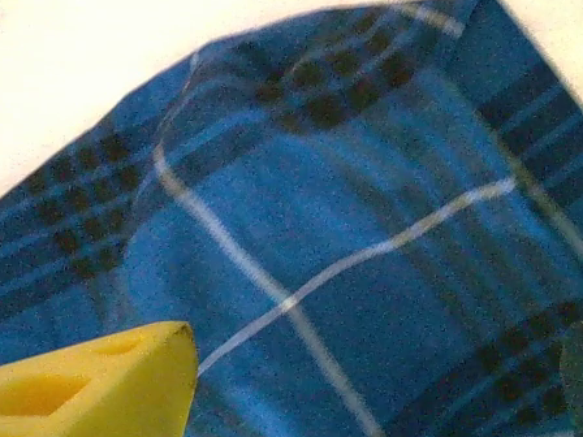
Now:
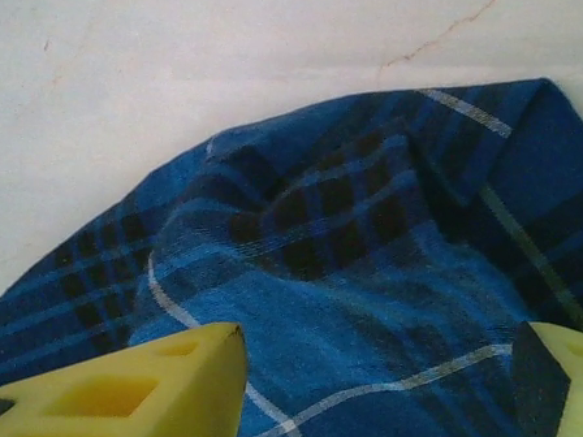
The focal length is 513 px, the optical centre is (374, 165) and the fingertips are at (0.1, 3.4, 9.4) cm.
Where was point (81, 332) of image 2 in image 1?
[60, 258]
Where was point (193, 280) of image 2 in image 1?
[204, 162]
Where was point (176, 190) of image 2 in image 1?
[160, 104]
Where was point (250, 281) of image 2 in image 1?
[263, 153]
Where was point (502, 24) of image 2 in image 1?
out of view
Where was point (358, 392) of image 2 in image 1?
[353, 258]
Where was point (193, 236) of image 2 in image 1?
[212, 110]
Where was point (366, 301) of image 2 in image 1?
[366, 158]
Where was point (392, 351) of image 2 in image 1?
[383, 211]
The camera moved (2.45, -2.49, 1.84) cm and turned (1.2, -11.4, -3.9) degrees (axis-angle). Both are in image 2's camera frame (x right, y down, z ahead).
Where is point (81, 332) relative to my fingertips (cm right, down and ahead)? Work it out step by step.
Match in image 1: (60, 258)
Lens distortion: small
Without the rotation = (60, 258) rotated by (-1.2, 11.4, 3.9) degrees = (181, 244)
Parallax in x = 181 − 81 = 100 px
Pixels from centre = 181 − 374 = -193 px
Depth = (focal length × move right − pixels from centre × move ahead) / parallax = (513 × 2.45 − (-193) × 1.84) / 100 = (1256.85 − (-355.12)) / 100 = 1611.97 / 100 = 16.1 cm
Right of the camera = (x − centre x) × depth / focal length = (81 − 374) × 16.1 / 513 = -9.2 cm
Down from the camera = (y − centre y) × depth / focal length = (332 − 165) × 16.1 / 513 = 5.2 cm
Offset = (right, down, depth) − fingertips = (-9.2, 5.2, 16.1) − (0.1, 3.4, 9.4) = (-9.3, 1.8, 6.7) cm
If I closed now, would that point be between the fingertips? no
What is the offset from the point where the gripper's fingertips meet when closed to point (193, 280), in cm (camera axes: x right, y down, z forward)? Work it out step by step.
Match in image 1: (204, 162)
Lens distortion: small
Without the rotation = (204, 162) rotated by (-1.2, 11.4, 3.9) degrees = (312, 165)
Parallax in x = 312 − 193 = 119 px
Pixels from centre = 312 − 374 = -62 px
Depth = (focal length × move right − pixels from centre × move ahead) / parallax = (513 × 2.45 − (-62) × 1.84) / 119 = (1256.85 − (-114.08)) / 119 = 1370.93 / 119 = 11.5 cm
Right of the camera = (x − centre x) × depth / focal length = (193 − 374) × 11.5 / 513 = -4.1 cm
Down from the camera = (y − centre y) × depth / focal length = (280 − 165) × 11.5 / 513 = 2.6 cm
Offset = (right, down, depth) − fingertips = (-4.1, 2.6, 11.5) − (0.1, 3.4, 9.4) = (-4.2, -0.8, 2.1) cm
If I closed now, would that point be between the fingertips? no
